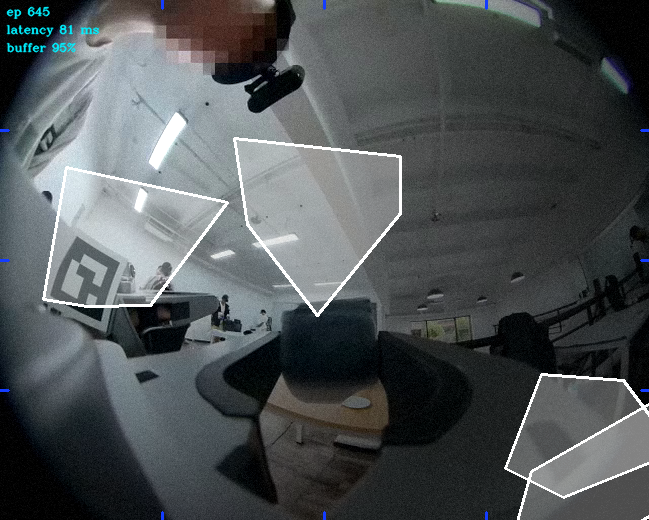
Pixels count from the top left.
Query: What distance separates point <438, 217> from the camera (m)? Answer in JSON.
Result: {"estimate_m": 2.21}
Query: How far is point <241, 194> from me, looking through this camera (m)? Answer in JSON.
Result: {"estimate_m": 2.79}
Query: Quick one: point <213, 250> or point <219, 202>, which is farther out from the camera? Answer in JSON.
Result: {"estimate": "point <213, 250>"}
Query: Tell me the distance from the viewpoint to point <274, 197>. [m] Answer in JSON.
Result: {"estimate_m": 3.14}
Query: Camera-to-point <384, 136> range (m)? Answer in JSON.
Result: {"estimate_m": 1.69}
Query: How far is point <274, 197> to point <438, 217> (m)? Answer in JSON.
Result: {"estimate_m": 3.23}
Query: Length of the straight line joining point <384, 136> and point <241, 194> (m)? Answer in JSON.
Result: {"estimate_m": 2.78}
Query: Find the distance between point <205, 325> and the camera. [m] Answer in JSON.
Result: {"estimate_m": 4.81}
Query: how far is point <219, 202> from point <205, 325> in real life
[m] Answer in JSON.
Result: {"estimate_m": 4.84}
